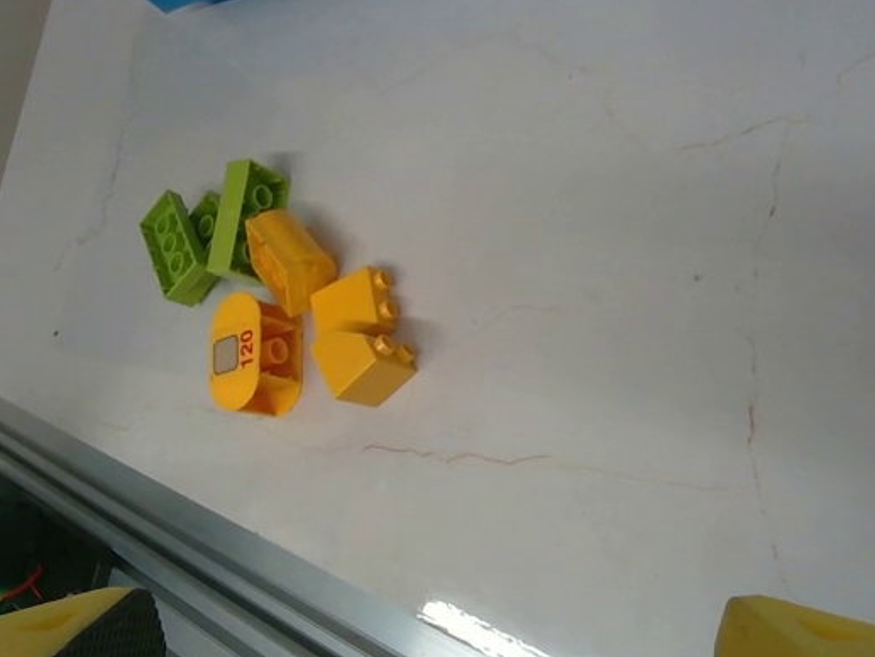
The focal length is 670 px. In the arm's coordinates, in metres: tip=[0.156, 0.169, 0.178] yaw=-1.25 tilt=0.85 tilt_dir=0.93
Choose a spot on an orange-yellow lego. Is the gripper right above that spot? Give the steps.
Orange-yellow lego: at (288, 258)
Going straight down, the gripper lands at: (697, 561)
Offset right in the image ≈ -0.176 m
Offset up in the image ≈ 0.141 m
Image right, in the arm's axes = (cos(yaw), sin(yaw)) = (cos(-1.25), sin(-1.25)) = (0.315, -0.949)
Image up, in the arm's axes = (-sin(yaw), cos(yaw)) = (0.949, 0.315)
Move = offset right * image right + offset up * image up = -0.176 * (0.315, -0.949) + 0.141 * (0.949, 0.315) = (0.078, 0.211) m
Goal = tip + move = (0.156, 0.169) + (0.078, 0.211) = (0.234, 0.380) m
Distance to move = sqrt(0.078^2 + 0.211^2) = 0.225 m
Lined up (within 0.02 m)? 0.225 >= 0.02, so no
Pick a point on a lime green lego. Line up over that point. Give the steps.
Lime green lego: at (180, 261)
Going straight down, the gripper lands at: (697, 561)
Offset right in the image ≈ -0.266 m
Offset up in the image ≈ 0.159 m
Image right, in the arm's axes = (cos(yaw), sin(yaw)) = (cos(-1.25), sin(-1.25)) = (0.315, -0.949)
Image up, in the arm's axes = (-sin(yaw), cos(yaw)) = (0.949, 0.315)
Move = offset right * image right + offset up * image up = -0.266 * (0.315, -0.949) + 0.159 * (0.949, 0.315) = (0.067, 0.303) m
Goal = tip + move = (0.156, 0.169) + (0.067, 0.303) = (0.223, 0.472) m
Distance to move = sqrt(0.067^2 + 0.303^2) = 0.310 m
Lined up already (within 0.02 m)? 0.310 >= 0.02, so no
